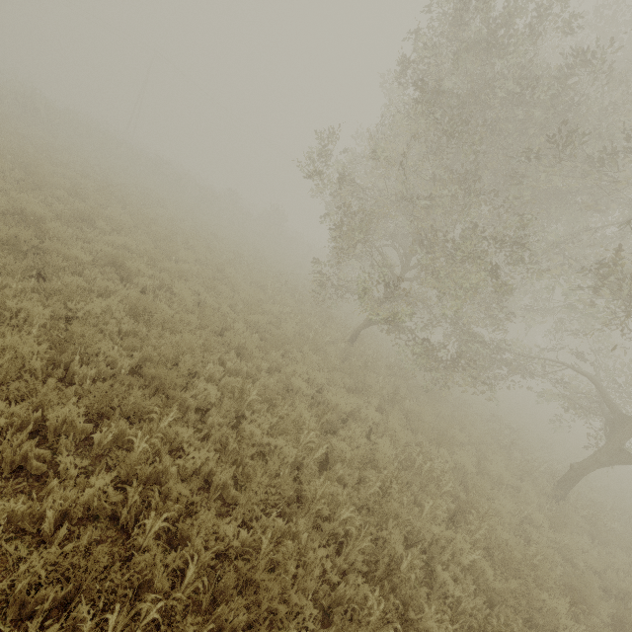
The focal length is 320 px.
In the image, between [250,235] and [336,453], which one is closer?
[336,453]

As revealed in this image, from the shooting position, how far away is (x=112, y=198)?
13.2m

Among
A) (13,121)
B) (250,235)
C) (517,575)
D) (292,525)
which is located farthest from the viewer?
(250,235)

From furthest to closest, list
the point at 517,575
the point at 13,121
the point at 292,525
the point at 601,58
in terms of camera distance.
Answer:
1. the point at 13,121
2. the point at 601,58
3. the point at 517,575
4. the point at 292,525

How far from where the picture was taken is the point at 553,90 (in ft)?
23.1

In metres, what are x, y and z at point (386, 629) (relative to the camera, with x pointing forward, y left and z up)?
(3.40, -0.76, -3.37)

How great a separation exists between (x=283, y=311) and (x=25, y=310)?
7922 millimetres

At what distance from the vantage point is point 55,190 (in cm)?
1111

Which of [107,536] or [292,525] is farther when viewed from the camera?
[292,525]

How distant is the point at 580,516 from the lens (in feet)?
29.9

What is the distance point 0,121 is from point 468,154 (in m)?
20.7

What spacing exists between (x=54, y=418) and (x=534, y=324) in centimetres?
1470

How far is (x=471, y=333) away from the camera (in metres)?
12.1

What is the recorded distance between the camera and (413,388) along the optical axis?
12.2 m

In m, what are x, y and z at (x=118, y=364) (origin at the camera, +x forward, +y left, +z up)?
(5.41, 3.39, -0.84)

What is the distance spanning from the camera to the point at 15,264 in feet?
21.5

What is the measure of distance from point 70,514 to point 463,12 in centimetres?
1305

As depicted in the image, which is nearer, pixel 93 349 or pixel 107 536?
pixel 107 536

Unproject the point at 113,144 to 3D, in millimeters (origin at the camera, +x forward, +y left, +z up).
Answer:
(25953, 16667, 14071)

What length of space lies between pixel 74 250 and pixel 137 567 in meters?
6.93

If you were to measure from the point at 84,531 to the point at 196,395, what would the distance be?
105 inches

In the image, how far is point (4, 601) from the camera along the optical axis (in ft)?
8.41

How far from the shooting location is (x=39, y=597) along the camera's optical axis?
2496mm
